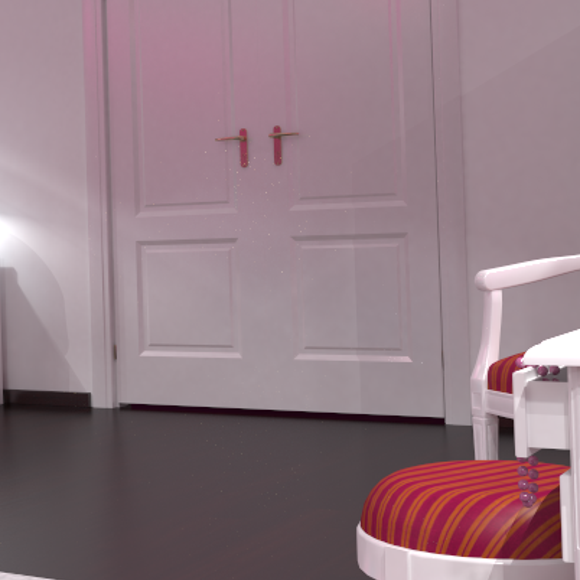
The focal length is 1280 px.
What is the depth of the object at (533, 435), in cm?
120.3
